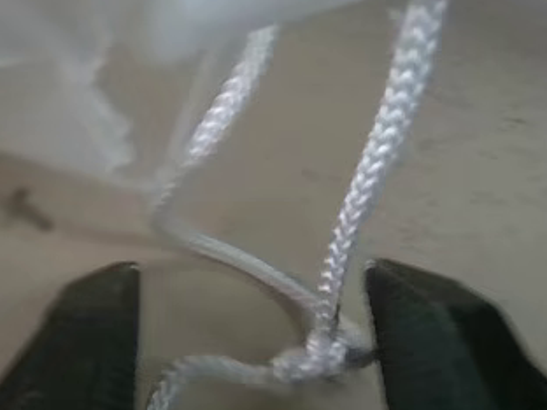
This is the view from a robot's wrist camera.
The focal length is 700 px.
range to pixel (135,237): 10.8 centimetres
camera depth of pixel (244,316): 10.9 centimetres
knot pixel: (321,347)
